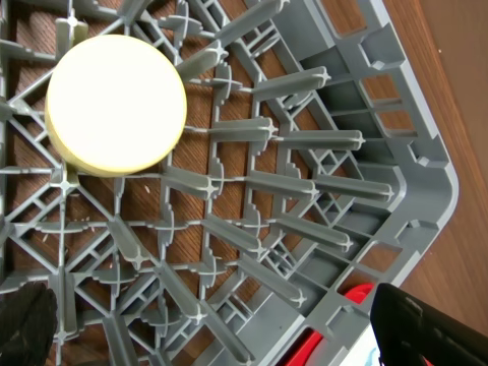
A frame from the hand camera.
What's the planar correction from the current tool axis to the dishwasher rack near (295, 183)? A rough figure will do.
Right by 6 cm, then down by 3 cm.
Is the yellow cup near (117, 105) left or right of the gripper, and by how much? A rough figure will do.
Left by 4 cm.
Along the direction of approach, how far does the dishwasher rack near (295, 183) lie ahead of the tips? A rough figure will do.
13 cm.
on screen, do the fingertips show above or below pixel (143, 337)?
Above.
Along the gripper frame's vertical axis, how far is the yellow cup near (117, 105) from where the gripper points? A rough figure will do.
Up by 4 cm.
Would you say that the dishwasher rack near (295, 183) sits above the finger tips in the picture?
Yes.
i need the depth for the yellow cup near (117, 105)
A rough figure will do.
13 cm.
